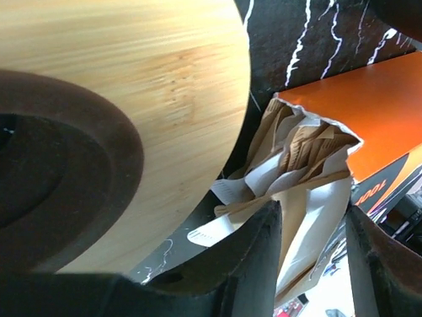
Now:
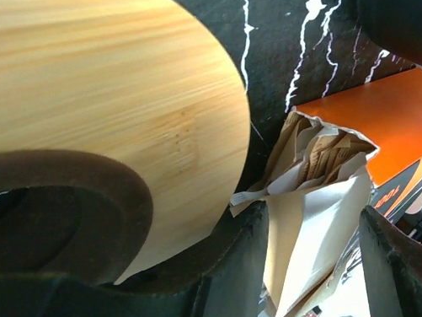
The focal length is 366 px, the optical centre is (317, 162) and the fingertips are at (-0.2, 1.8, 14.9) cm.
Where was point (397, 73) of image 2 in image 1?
[399, 56]
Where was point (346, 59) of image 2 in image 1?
[351, 35]
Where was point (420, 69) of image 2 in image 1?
out of view
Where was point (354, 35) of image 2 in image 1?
[360, 10]
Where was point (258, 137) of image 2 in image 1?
[255, 107]
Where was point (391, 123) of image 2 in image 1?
[380, 114]
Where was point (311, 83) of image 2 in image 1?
[313, 56]
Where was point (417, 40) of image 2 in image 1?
out of view
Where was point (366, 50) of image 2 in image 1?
[372, 28]
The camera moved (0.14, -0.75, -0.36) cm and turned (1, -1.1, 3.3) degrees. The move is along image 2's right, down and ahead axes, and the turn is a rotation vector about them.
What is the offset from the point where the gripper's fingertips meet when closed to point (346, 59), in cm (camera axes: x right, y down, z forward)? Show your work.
In image 1: (351, 35)
Lens distortion: small
With the camera's turn undone = (351, 35) rotated by (-1, 1.1, -3.3) degrees = (351, 40)
Parallax in y = 40 - 59 = -19 px
Pixels from centre = 40 - 162 = -122 px
Depth = (focal length · move down - pixels from centre · move ahead) / parallax = (366 · (-0.75) - (-122) · (-0.36)) / (-19) = (-274.5 - 43.92) / (-19) = -318.42 / (-19) = 16.8 cm
Right of the camera = (x - centre x) · depth / focal length = (346 - 317) · 16.8 / 366 = 1.3 cm
Down from the camera = (y - centre y) · depth / focal length = (59 - 162) · 16.8 / 366 = -4.7 cm
From the fingertips = (right, down, depth) - fingertips = (1.3, -4.7, 16.8) - (-0.2, 1.8, 14.9) = (1.5, -6.5, 1.9) cm
If I closed now, would that point be between the fingertips? no
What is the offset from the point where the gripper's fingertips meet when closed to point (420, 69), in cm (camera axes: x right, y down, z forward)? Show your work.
In image 1: out of view, so can't triangulate
Depth by eye ≈ 24.4 cm
Right of the camera = (x - centre x) · depth / focal length = (420 - 317) · 24.4 / 366 = 6.9 cm
Down from the camera = (y - centre y) · depth / focal length = (69 - 162) · 24.4 / 366 = -6.2 cm
From the fingertips = (right, down, depth) - fingertips = (6.9, -6.2, 24.4) - (-0.2, 1.8, 14.9) = (7.1, -8.0, 9.5) cm
If I closed now, would that point be between the fingertips? no
